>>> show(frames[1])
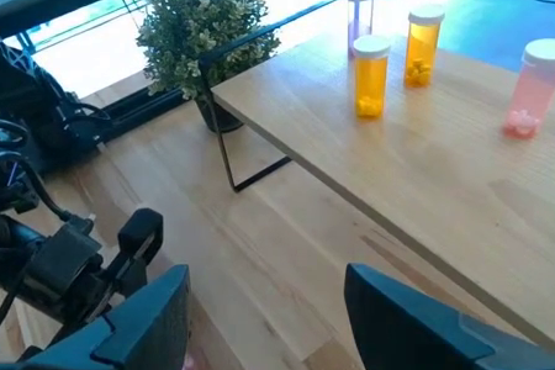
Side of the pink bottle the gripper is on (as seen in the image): left
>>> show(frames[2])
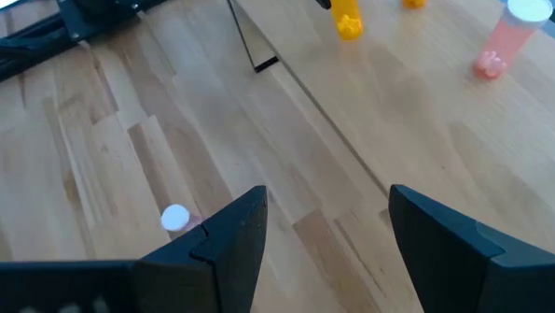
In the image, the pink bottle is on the right.
